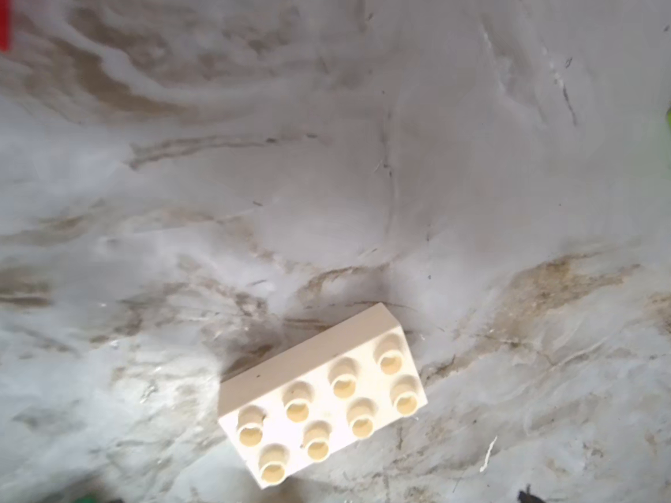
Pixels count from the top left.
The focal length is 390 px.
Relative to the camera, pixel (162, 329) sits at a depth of 4.9 in.
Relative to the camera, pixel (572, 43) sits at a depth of 5.2 in.
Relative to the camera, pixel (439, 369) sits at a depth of 6.0 in.
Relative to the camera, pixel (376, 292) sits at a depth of 5.4 in.
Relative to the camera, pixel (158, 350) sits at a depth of 4.9 in.
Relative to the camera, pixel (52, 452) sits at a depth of 4.9 in.
